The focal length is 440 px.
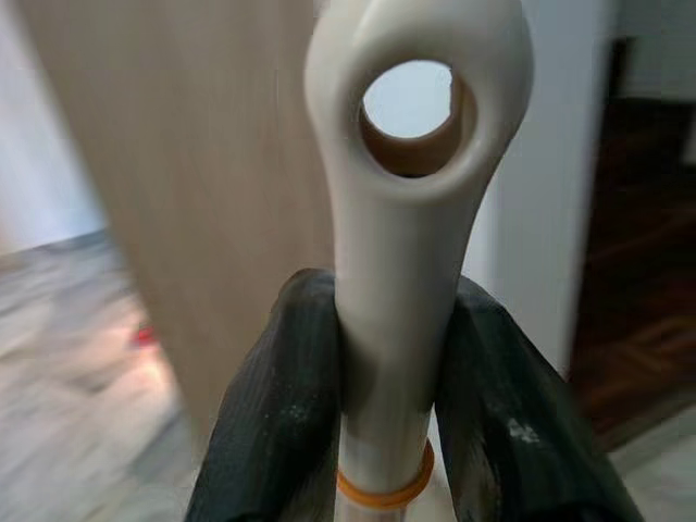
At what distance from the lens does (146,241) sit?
836mm

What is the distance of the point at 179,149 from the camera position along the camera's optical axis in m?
0.815

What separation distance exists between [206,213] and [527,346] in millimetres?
846

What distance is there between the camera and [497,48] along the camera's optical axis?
7.6cm

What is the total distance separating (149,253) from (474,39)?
870mm

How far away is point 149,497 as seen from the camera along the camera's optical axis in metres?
1.018

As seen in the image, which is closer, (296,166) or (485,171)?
(485,171)

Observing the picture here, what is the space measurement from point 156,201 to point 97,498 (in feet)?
2.434

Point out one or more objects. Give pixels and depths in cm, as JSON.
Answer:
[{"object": "broom handle", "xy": [406, 249], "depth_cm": 6.4}]

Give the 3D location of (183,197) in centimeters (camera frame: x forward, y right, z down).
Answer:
(83.2, -31.7, -11.9)

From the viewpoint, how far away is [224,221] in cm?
86.5

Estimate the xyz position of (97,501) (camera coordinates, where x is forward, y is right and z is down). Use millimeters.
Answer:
(1025, -593, 564)

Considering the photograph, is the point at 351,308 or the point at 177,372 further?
the point at 177,372

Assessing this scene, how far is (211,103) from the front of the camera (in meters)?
0.812

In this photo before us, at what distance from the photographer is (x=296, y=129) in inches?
33.65

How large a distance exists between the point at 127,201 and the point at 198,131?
0.607 ft

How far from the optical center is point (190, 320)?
0.906 m

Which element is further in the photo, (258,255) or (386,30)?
(258,255)
